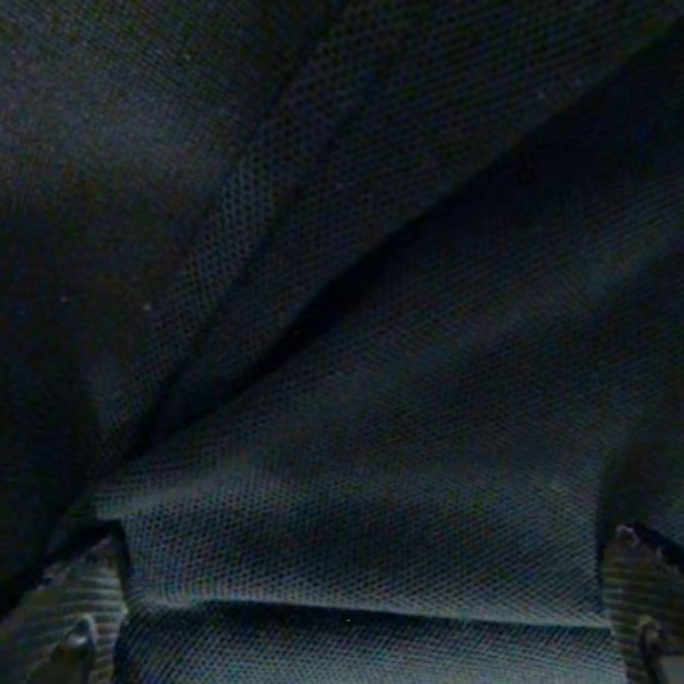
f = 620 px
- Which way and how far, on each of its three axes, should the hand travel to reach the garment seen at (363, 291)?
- right by 0.1 cm; up by 3.8 cm; forward by 1.7 cm
